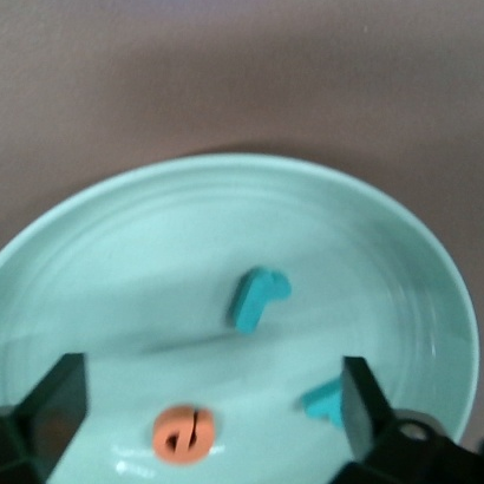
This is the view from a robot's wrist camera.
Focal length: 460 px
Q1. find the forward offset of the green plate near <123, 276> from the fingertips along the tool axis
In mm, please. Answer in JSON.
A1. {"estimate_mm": 9}

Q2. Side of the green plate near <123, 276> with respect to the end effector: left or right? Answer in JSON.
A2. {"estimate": "left"}

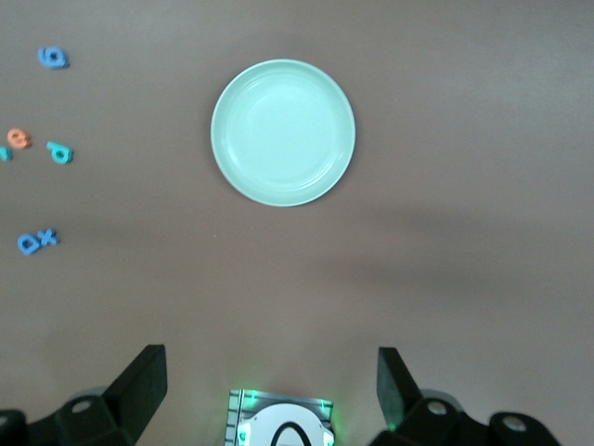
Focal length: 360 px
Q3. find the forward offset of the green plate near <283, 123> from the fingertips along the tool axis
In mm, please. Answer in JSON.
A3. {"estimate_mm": 368}

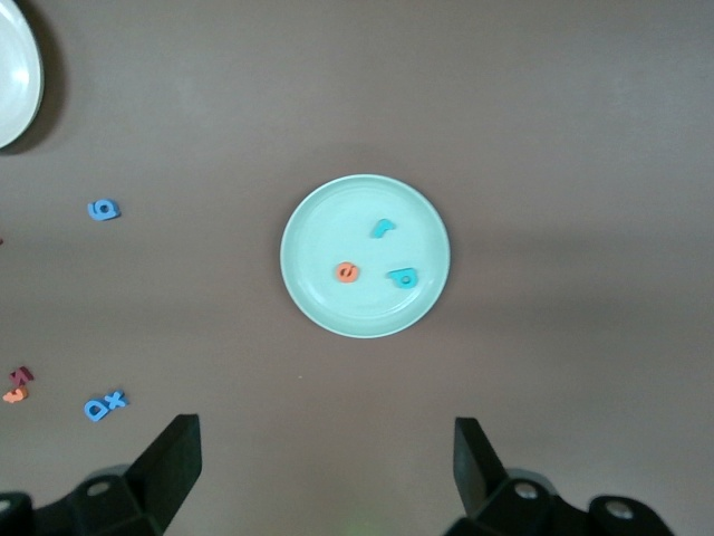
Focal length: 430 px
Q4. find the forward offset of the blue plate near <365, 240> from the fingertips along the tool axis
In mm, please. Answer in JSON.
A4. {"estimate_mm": 371}

